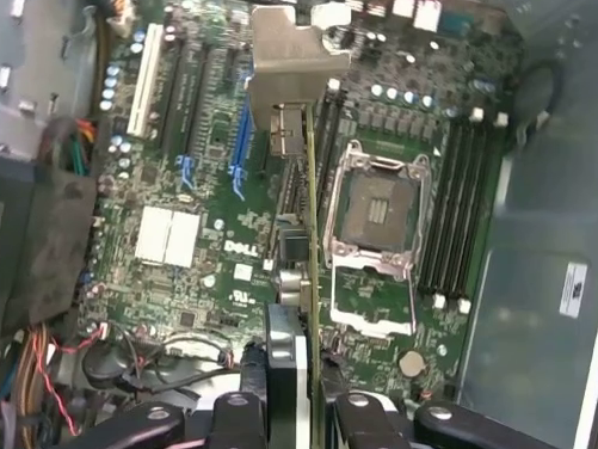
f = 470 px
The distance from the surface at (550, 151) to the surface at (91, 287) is 351 millimeters.
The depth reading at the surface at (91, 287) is 359 millimeters.
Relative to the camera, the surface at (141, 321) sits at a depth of 364 millimeters.
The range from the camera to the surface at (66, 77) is 310 millimeters.
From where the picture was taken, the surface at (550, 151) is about 331 millimeters away.
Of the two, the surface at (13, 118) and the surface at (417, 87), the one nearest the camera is the surface at (13, 118).
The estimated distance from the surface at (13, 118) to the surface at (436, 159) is 301 millimeters.
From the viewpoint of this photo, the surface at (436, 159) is 384 millimeters away.
